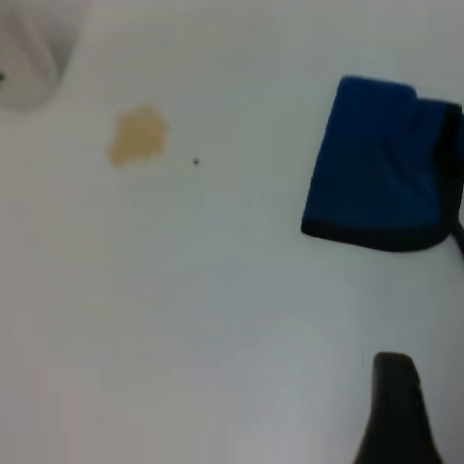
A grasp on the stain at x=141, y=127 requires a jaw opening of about 5 cm.
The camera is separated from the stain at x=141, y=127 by 47 cm.
